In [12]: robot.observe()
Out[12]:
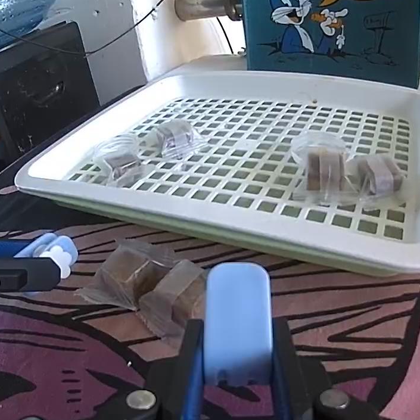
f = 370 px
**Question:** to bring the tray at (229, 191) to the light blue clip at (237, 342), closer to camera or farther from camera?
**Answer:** closer

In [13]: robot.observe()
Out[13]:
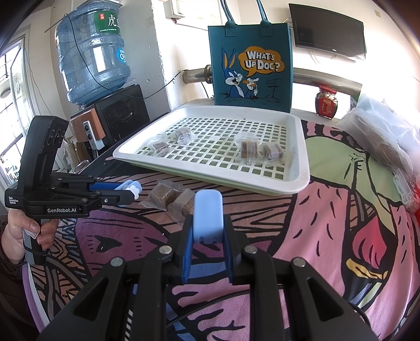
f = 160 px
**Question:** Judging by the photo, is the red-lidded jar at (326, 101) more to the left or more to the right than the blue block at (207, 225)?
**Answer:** right

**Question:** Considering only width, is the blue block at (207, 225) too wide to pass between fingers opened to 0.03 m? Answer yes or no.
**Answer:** No.

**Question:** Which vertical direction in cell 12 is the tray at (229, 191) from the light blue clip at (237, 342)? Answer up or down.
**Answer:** up

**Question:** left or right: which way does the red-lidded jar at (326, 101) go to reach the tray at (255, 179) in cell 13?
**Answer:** left

